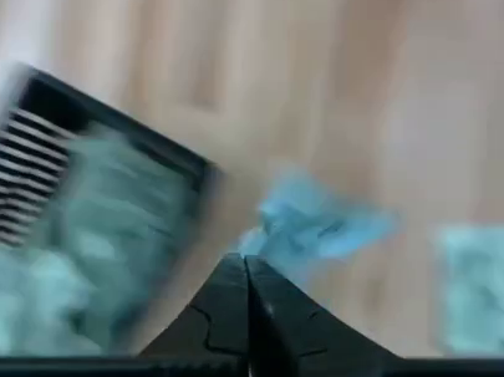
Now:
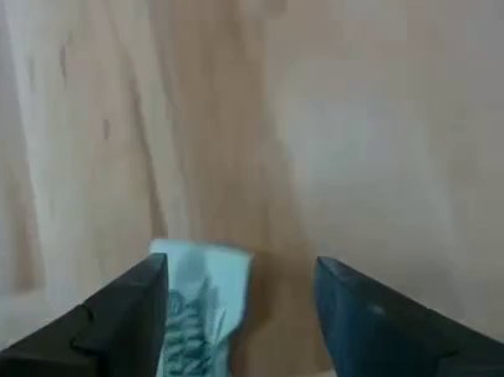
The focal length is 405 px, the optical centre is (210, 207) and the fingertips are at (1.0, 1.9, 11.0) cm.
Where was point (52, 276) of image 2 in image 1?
[228, 108]
